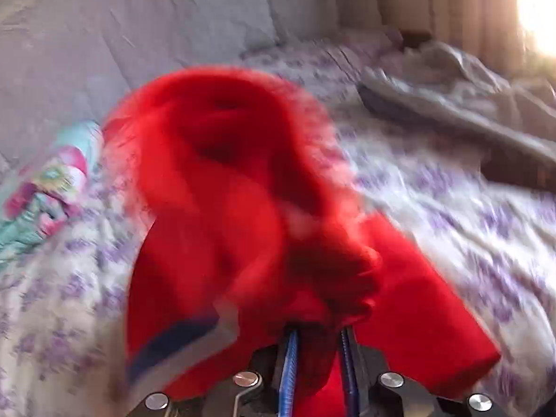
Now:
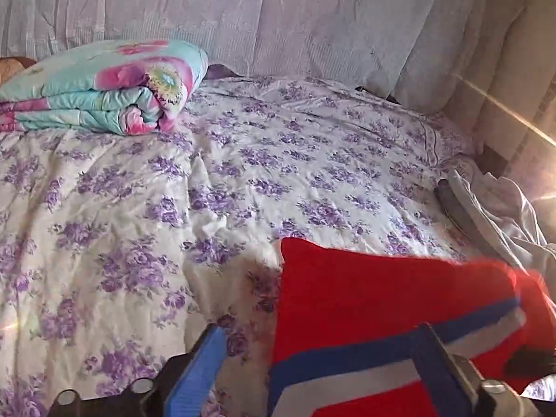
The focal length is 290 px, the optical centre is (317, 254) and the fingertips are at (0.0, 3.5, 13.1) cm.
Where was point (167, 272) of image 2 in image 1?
[76, 342]
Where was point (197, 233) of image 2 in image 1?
[102, 290]
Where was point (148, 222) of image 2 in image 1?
[61, 305]
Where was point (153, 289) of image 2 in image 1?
[65, 363]
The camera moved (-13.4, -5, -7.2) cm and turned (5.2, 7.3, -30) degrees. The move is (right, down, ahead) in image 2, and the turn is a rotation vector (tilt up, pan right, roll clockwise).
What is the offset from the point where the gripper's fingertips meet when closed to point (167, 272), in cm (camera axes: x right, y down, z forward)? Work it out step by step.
In image 1: (76, 342)
Lens distortion: too large to triangulate
Estimated depth ~ 23.3 cm
Right of the camera ~ -13.3 cm
Down from the camera ~ 1.6 cm
From the fingertips = (right, down, depth) - fingertips = (-13.3, 1.6, 23.3) - (0.0, 3.5, 13.1) = (-13.3, -1.9, 10.2) cm
Would the fingertips close on that exact spot? no
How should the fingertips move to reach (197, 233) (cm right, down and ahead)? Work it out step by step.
In image 1: (102, 290)
Lens distortion: too large to triangulate
Estimated depth ~ 29.8 cm
Right of the camera ~ -13.1 cm
Down from the camera ~ -2.3 cm
From the fingertips = (right, down, depth) - fingertips = (-13.1, -2.3, 29.8) - (0.0, 3.5, 13.1) = (-13.1, -5.8, 16.7) cm
Would the fingertips close on that exact spot? no
